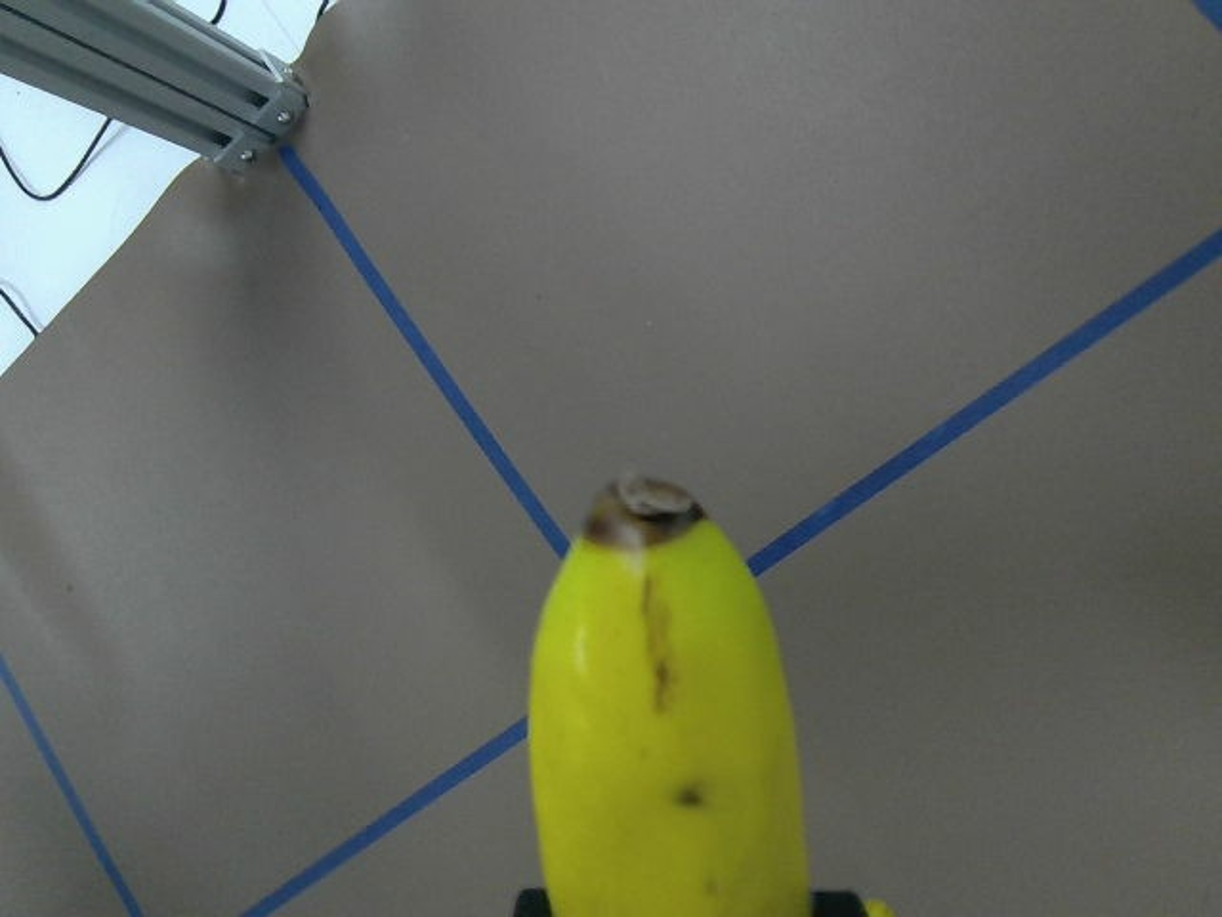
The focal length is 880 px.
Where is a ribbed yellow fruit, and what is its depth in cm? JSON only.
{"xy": [663, 753], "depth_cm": 10.4}
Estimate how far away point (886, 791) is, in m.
0.430
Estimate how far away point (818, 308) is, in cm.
43.6
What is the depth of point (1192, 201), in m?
0.385
